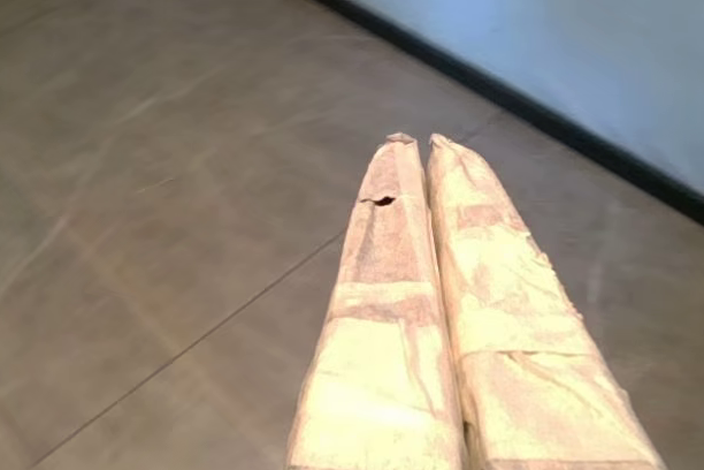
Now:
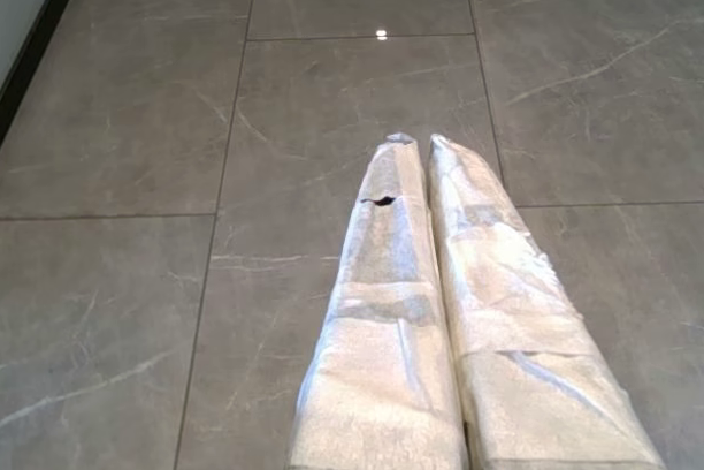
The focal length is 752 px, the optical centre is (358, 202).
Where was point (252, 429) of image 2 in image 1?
out of view
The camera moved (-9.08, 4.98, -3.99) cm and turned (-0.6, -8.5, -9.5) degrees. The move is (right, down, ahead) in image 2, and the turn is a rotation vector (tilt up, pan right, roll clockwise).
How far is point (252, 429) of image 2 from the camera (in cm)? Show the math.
Match in image 1: out of view, so can't triangulate
Depth ≈ 85.4 cm
